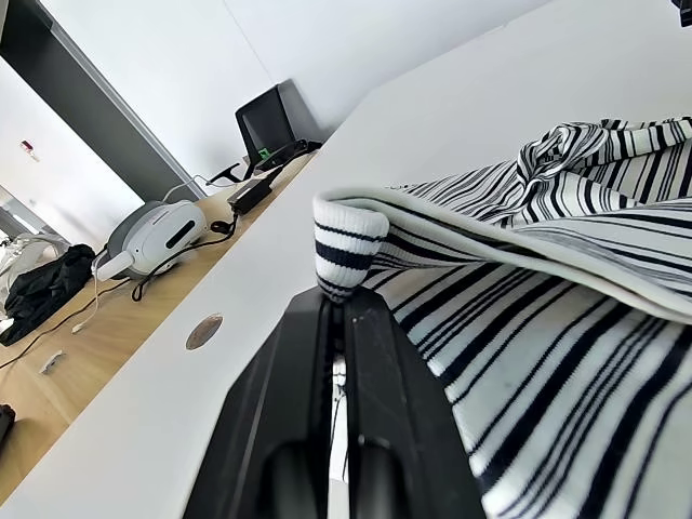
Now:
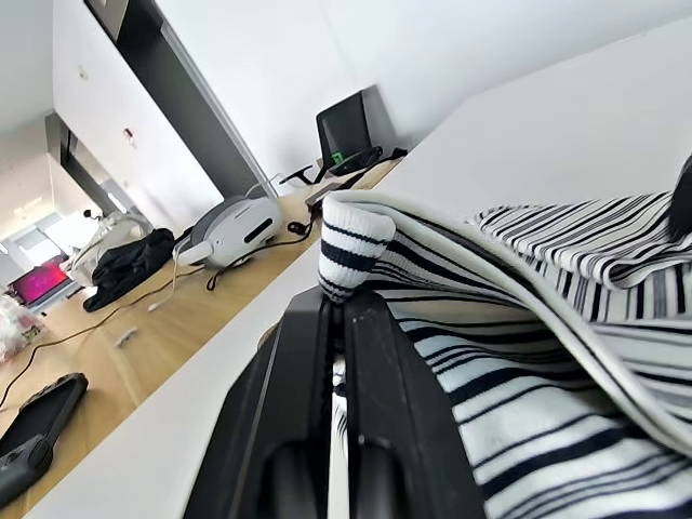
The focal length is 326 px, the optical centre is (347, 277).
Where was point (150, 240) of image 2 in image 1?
[67, 259]
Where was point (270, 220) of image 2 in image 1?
[193, 222]
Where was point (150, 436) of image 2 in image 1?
[86, 447]
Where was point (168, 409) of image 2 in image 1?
[101, 419]
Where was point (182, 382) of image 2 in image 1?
[113, 392]
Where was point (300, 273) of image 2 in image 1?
[228, 271]
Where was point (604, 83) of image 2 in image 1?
[480, 70]
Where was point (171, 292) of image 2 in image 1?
[95, 310]
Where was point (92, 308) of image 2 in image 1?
[10, 341]
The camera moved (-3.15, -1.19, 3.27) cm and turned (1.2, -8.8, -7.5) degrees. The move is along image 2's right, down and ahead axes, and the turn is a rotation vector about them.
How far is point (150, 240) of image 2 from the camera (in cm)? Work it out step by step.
Same point in image 1: (67, 259)
Lens distortion: small
Corrected for the turn = (67, 259) rotated by (-1.2, 8.8, 7.5) degrees = (148, 238)
Parallax in x = 148 − 150 = -2 px, too small to triangulate
Estimated depth ≈ 114.4 cm
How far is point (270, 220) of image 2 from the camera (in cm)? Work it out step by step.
Same point in image 1: (193, 222)
Lens distortion: small
Corrected for the turn = (193, 222) rotated by (-1.2, 8.8, 7.5) degrees = (258, 217)
Parallax in x = 258 − 270 = -12 px
Pixels from centre = 258 − 347 = -89 px
Depth = (focal length × move right − pixels from centre × move ahead) ÷ parallax = (326 × (-3.15) − (-89) × 3.27) ÷ (-12) = (-1026.9 − (-291.03)) ÷ (-12) = -735.87 ÷ (-12) = 61.3 cm
